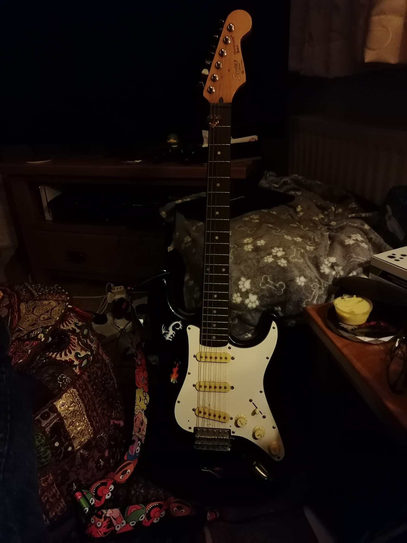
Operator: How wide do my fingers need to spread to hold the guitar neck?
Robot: That'd be about 5 centimetres.
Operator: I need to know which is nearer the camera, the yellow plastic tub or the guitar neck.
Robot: The yellow plastic tub is nearer the lens.
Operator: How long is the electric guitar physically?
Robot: Around 94 centimetres long.
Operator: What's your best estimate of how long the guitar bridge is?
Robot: Roughly 7 centimetres.
